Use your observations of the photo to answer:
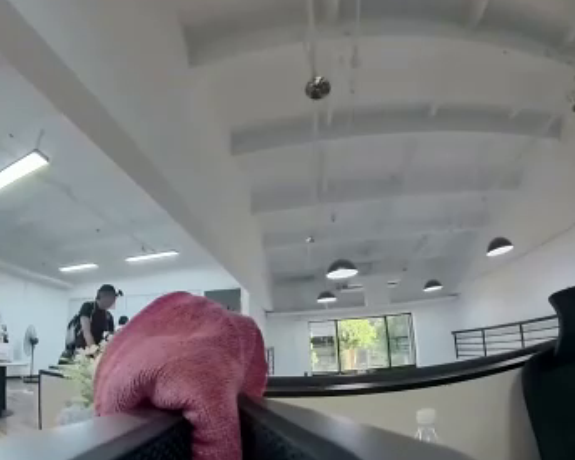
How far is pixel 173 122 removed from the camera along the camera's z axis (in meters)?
1.761

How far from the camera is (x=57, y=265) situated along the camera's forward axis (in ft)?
15.349

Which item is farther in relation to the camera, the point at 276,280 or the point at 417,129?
the point at 276,280

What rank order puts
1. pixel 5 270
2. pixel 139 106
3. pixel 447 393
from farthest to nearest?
pixel 5 270 → pixel 139 106 → pixel 447 393

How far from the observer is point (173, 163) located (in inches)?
65.92

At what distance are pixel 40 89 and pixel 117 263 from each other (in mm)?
5500

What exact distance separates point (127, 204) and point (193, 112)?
2.774m

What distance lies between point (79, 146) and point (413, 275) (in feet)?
26.948

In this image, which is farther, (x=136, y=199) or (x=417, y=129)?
(x=136, y=199)

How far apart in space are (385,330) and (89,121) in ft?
23.311

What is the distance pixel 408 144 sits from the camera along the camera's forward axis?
147.84 inches

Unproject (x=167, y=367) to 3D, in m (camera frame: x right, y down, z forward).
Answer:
(-0.043, 0.050, 0.077)

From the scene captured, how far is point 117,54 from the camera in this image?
107.7 centimetres

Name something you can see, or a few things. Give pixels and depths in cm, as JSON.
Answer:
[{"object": "cloth", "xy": [183, 392], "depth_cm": 7.2}]

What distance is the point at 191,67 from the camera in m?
2.102

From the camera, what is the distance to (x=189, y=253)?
537.3 centimetres

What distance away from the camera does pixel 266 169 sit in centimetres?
392.3

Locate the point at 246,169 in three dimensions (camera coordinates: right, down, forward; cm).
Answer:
(-60.0, -92.9, 386.0)
